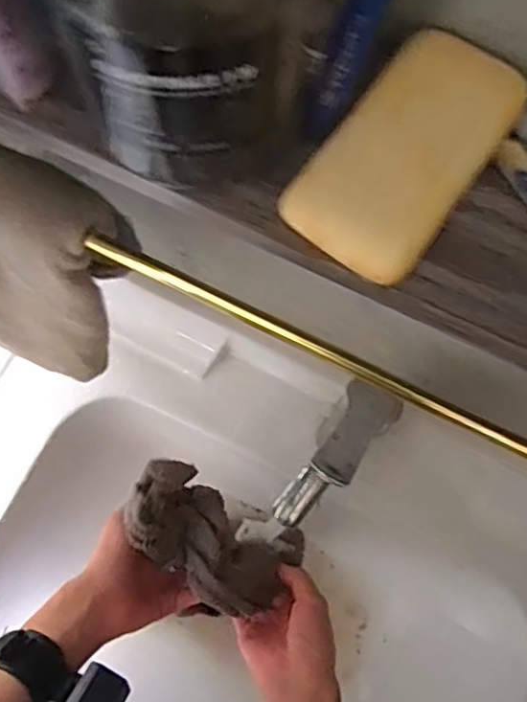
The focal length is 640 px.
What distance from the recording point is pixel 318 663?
0.472 meters

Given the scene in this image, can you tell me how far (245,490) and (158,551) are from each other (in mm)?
225

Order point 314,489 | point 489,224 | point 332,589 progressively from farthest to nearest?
point 332,589 > point 314,489 > point 489,224

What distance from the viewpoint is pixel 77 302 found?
0.401m

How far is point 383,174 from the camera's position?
0.770ft

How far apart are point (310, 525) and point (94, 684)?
0.343 m

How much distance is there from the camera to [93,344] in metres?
0.476

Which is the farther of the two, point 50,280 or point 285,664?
point 285,664

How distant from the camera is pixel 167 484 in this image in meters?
0.516

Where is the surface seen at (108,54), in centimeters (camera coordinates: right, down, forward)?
(-4.6, -8.6, 19.5)

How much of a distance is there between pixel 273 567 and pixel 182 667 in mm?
369

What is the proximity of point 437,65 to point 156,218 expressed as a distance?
0.343m

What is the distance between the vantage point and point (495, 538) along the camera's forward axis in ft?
2.054

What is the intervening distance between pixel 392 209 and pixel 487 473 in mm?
468

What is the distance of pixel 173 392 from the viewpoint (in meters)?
0.681

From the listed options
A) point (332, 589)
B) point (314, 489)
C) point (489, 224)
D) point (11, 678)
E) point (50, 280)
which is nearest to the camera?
point (489, 224)

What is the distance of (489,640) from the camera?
59.9 centimetres

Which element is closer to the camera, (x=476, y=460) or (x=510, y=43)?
(x=510, y=43)

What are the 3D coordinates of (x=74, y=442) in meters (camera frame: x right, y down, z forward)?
(-0.201, 0.099, 0.666)

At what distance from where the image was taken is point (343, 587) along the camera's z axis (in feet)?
2.334

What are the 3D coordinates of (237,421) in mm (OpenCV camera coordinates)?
(-29, 79, 699)

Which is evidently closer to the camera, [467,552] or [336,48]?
[336,48]

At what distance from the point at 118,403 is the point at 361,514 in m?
0.292
